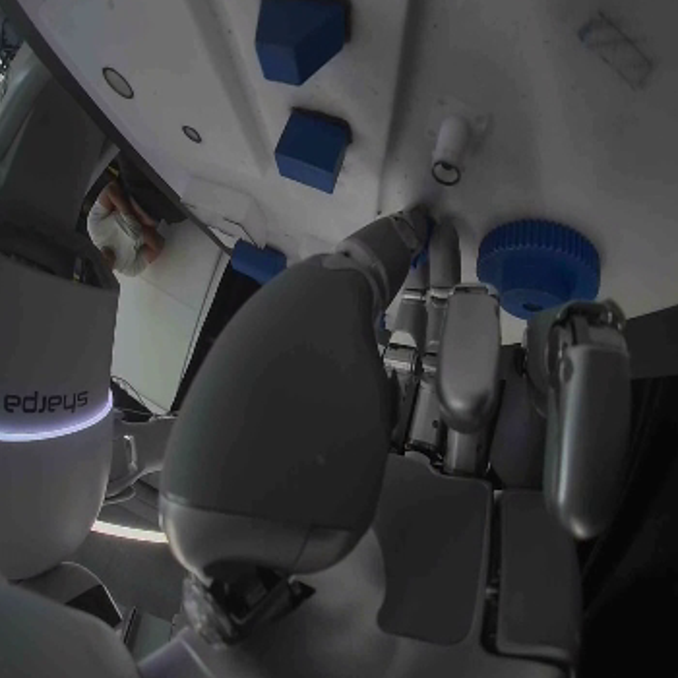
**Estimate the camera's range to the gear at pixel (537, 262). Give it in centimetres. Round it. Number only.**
8

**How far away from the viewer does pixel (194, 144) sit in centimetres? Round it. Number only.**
12

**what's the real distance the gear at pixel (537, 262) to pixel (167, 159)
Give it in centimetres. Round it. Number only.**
25

